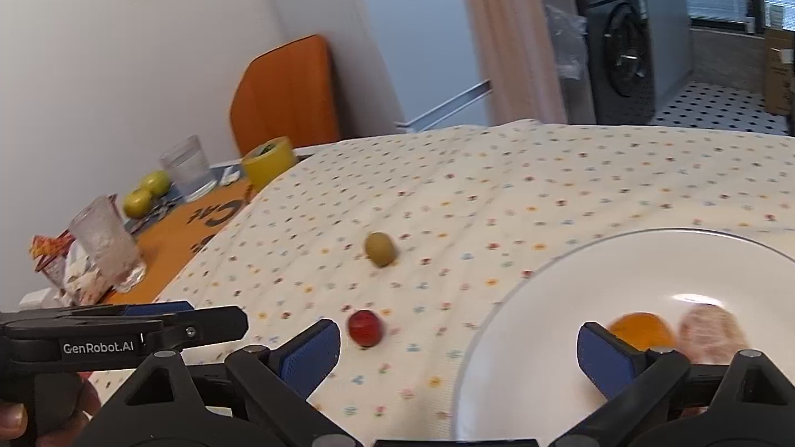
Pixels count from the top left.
Operator: What horizontal direction, left or right, takes the white plate at pixel (523,385) to the small red fruit at pixel (366,327) in this picture?
(a) right
(b) left
Robot: b
Operator: Does the small red fruit at pixel (366,327) span more than 13 millimetres in width?
(a) Yes
(b) No
Robot: a
